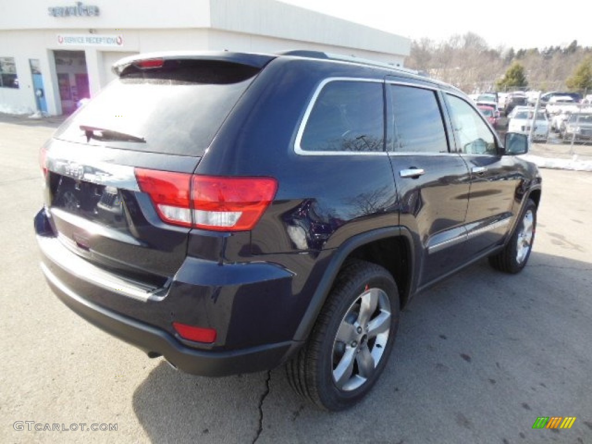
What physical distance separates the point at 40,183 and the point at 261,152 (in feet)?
22.8

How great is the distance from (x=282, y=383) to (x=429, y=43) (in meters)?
76.1

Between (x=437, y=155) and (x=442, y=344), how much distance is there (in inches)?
56.2

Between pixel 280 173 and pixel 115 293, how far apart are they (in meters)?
0.96

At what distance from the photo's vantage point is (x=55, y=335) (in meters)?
2.99

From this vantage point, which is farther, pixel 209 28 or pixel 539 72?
pixel 539 72

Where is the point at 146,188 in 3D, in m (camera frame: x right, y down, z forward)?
(-0.66, -0.15, 1.85)

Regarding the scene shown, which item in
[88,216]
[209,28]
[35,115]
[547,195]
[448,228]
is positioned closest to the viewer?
[88,216]

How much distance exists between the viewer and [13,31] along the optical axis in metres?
22.0

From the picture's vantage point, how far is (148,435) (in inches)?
86.4

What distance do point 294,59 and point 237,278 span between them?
1.16 metres

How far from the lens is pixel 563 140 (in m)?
18.2

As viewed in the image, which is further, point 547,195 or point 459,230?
point 547,195

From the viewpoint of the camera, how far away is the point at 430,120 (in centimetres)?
304

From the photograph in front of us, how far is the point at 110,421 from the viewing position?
2.28 m

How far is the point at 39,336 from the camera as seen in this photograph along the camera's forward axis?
296cm

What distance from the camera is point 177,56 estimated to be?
87.6 inches

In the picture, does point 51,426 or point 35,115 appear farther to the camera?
point 35,115

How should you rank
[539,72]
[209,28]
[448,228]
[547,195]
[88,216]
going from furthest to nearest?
[539,72] > [209,28] > [547,195] > [448,228] > [88,216]

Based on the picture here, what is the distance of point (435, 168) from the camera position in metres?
2.87

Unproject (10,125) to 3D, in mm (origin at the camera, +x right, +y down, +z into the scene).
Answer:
(-11748, -3987, 17266)

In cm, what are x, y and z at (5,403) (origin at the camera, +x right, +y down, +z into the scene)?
(-162, 101, 234)

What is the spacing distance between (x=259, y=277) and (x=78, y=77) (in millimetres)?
24944
